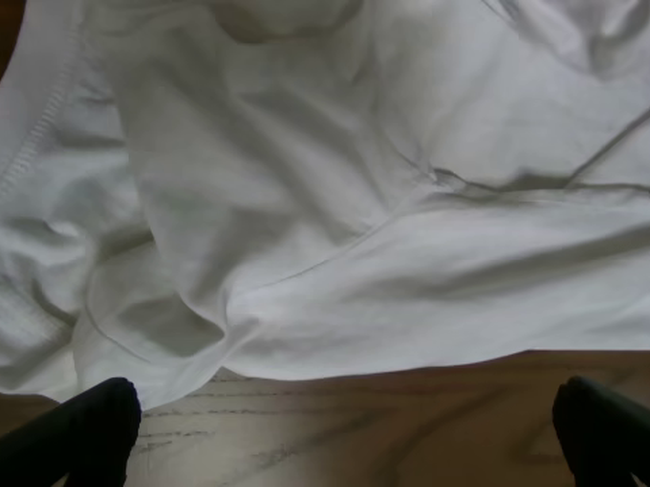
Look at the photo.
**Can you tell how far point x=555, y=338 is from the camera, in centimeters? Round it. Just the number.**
26

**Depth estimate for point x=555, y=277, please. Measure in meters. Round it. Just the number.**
0.25

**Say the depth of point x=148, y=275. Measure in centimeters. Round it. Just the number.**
18

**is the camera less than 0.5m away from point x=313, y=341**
Yep.

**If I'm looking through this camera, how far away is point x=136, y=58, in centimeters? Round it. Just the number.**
19

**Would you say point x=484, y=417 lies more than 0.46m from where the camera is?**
Nope.

